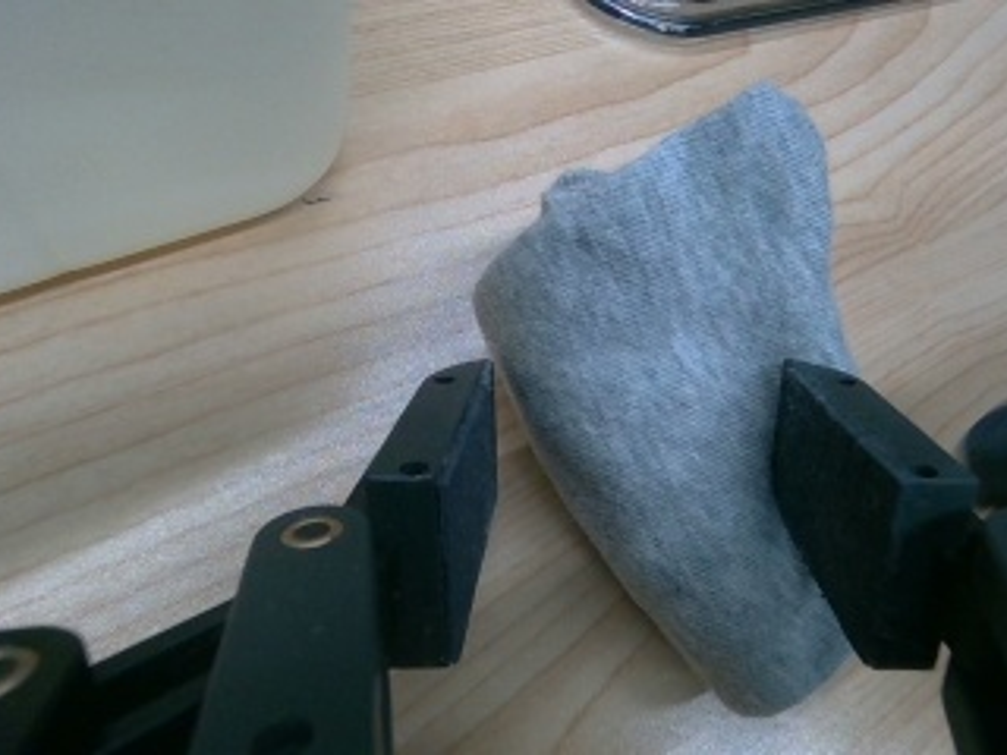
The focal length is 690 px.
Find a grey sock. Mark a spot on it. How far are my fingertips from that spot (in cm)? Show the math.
Where the fingertips would meet: at (631, 423), depth: about 11.4 cm
Grey sock: at (678, 426), depth: about 9.2 cm
Forward = object depth - fingertip depth = 9.2 - 11.4 = -2.2 cm
Right of the fingertips: about 0.4 cm
Down from the fingertips: about -0.1 cm
Straight-line distance = sqrt(forward^2 + right^2 + down^2) = sqrt((-2.2)^2 + 0.4^2 + (-0.1)^2) = 2.2 cm
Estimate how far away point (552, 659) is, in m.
0.11
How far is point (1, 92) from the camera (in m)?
0.08
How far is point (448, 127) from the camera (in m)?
0.15
